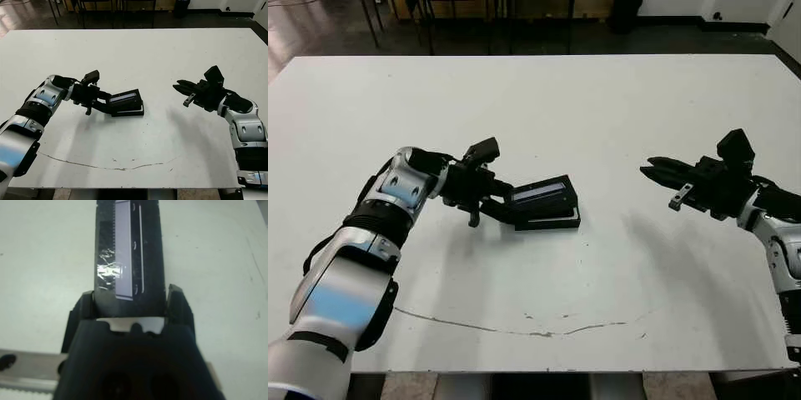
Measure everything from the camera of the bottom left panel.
What is the Euclidean distance between pixel [198, 318] and pixel [84, 310]?
Options: 11.7 centimetres | 23.2 centimetres
=> 11.7 centimetres
How long would a straight line from pixel [238, 303] to pixel [81, 239] be?
Options: 10.2 centimetres | 39.6 centimetres | 20.1 centimetres | 5.1 centimetres
=> 20.1 centimetres
Depth of pixel [201, 338] from the viewer?
Options: 28.7 centimetres | 12.7 centimetres | 19.1 centimetres | 8.4 centimetres
=> 12.7 centimetres
Check whether the distance from the camera to pixel [216, 302] exceeds 8.4 centimetres.
Options: No | Yes
=> Yes
Can you see whether pixel [84, 310] or pixel [236, 253] is farther from the camera?
Options: pixel [236, 253] | pixel [84, 310]
=> pixel [236, 253]
How far away from the viewer does pixel [198, 318] sit?
Options: 13.3 centimetres | 3.5 centimetres | 1.8 centimetres | 6.8 centimetres
=> 13.3 centimetres
Find the distance between pixel [238, 303] and the camera.
Options: 14.4 centimetres | 22.9 centimetres
=> 14.4 centimetres
Q: distance between pixel [236, 253] and pixel [216, 302]?
Options: 8.8 centimetres | 4.4 centimetres | 1.1 centimetres | 2.2 centimetres
=> 8.8 centimetres
